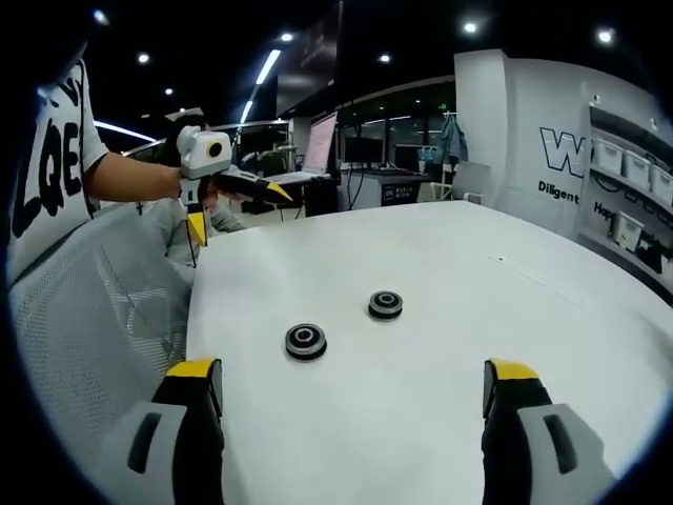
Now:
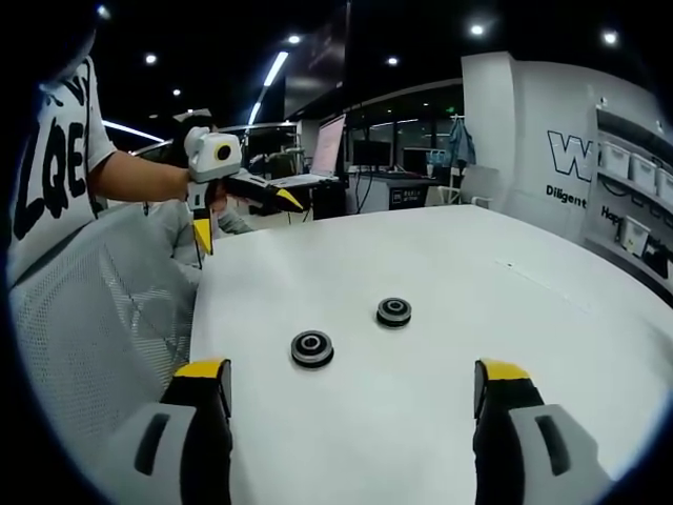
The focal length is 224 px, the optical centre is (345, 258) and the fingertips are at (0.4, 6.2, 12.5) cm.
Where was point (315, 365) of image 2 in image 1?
[308, 357]
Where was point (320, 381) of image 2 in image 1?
[313, 374]
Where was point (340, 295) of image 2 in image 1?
[332, 289]
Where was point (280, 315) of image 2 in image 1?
[272, 311]
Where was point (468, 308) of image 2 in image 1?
[460, 302]
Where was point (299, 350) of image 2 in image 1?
[292, 343]
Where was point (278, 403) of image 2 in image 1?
[272, 396]
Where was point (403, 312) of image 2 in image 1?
[394, 305]
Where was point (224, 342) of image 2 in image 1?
[216, 339]
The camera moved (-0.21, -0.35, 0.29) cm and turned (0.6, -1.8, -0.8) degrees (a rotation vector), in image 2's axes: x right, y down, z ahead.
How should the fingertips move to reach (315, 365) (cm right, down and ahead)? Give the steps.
Match in image 1: (308, 357)
Lens distortion: small
Without the rotation = (308, 357) rotated by (-0.6, 1.8, 0.8) degrees = (314, 359)
Parallax in y = 359 − 365 = -6 px, too small to triangulate
Estimated depth ≈ 19.7 cm
Right of the camera ≈ -2.9 cm
Down from the camera ≈ 10.3 cm
Offset = (right, down, depth) − fingertips = (-2.9, 10.3, 19.7) − (0.4, 6.2, 12.5) = (-3.3, 4.1, 7.2) cm
Between the fingers? no
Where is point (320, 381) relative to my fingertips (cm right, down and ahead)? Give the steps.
Match in image 1: (313, 374)
Lens distortion: too large to triangulate
Estimated depth ≈ 18.7 cm
Right of the camera ≈ -2.4 cm
Down from the camera ≈ 11.5 cm
Offset = (right, down, depth) − fingertips = (-2.4, 11.5, 18.7) − (0.4, 6.2, 12.5) = (-2.8, 5.3, 6.2) cm
Between the fingers? no
